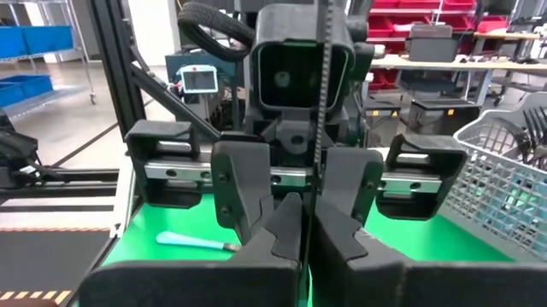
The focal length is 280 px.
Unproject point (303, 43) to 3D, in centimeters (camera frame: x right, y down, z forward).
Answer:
(1.4, -5.3, 13.1)

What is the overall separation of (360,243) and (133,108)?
1.513 ft

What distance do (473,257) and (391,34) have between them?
3.579 metres

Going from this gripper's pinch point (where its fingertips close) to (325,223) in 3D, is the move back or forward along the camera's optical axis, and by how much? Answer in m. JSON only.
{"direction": "back", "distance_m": 0.032}

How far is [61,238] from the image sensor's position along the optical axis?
41.4 cm

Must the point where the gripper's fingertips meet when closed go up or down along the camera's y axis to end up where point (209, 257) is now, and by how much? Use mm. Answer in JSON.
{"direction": "down", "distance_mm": 120}

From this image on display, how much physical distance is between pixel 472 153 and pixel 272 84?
37.4cm

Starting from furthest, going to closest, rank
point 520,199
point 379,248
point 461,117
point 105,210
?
1. point 461,117
2. point 105,210
3. point 520,199
4. point 379,248

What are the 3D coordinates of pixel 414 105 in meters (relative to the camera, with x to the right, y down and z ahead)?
(1.285, -0.456, 2.515)

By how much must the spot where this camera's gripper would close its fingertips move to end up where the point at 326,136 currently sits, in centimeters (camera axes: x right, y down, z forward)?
(2.1, -2.9, 5.5)

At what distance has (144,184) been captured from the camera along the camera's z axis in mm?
164

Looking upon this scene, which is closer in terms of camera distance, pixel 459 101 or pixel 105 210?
pixel 105 210

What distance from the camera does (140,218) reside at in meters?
0.445

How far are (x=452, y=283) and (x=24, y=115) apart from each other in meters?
4.814

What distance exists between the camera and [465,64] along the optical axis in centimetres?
253.0

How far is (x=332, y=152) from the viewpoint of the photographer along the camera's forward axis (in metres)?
0.136

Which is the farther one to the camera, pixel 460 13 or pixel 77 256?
pixel 460 13

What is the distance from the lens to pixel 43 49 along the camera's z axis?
10.566ft

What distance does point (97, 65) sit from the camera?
483.8 centimetres

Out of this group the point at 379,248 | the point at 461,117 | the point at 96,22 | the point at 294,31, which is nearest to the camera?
the point at 379,248

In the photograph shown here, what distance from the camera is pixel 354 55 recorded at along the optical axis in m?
0.135

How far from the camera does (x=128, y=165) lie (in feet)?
1.493

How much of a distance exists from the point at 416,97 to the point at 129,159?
2980 millimetres

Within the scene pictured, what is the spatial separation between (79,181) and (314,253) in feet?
1.974

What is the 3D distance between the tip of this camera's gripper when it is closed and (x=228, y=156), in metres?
0.045

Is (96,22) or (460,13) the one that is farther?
(460,13)

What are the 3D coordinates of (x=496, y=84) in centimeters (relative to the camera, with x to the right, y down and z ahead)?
(286.2, -90.9, 353.1)
